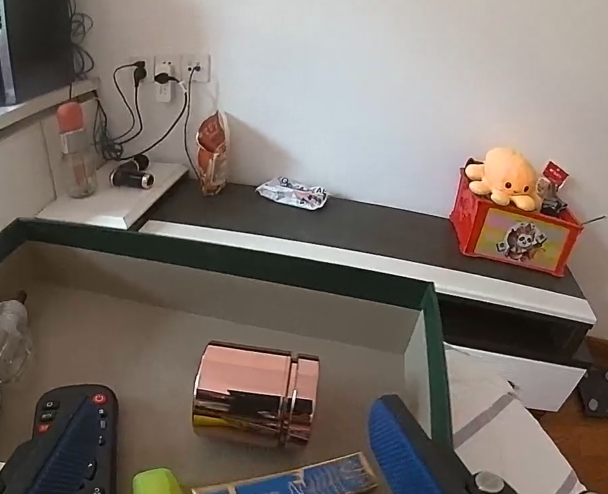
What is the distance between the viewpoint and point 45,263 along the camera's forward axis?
25.2cm

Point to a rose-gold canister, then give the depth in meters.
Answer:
[255, 394], 0.159 meters

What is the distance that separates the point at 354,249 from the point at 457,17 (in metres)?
0.680

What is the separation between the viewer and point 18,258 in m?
0.239

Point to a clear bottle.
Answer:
(7, 333)

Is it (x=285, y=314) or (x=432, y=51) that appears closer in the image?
(x=285, y=314)

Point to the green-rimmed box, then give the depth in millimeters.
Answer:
[430, 343], 197 millimeters

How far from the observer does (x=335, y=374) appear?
0.229m

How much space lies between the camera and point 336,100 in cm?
107.4

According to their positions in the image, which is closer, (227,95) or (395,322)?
(395,322)

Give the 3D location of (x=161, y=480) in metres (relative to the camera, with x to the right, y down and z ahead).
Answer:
(-0.055, 0.095, 0.142)

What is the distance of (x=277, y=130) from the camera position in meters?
1.138

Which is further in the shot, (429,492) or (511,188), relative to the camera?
(511,188)

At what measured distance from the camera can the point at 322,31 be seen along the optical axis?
0.983 metres

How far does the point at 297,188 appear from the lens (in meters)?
1.174

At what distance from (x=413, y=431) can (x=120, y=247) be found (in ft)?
0.697

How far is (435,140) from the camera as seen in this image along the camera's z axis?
42.79 inches

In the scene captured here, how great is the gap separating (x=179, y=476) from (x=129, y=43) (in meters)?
1.215

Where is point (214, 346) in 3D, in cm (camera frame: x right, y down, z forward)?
(-3.9, 4.4, 17.6)

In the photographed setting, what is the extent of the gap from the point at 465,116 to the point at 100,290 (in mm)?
1053
